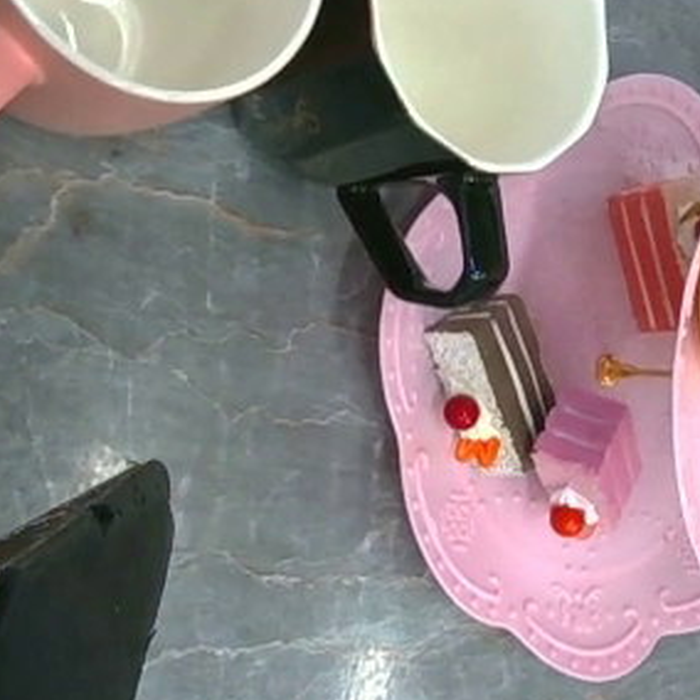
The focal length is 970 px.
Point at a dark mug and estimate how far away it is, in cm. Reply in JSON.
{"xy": [452, 62], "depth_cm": 31.6}
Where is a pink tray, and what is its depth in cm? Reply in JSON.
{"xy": [587, 605], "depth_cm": 42.7}
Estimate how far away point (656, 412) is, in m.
0.453
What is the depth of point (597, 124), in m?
0.423
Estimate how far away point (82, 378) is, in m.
0.304
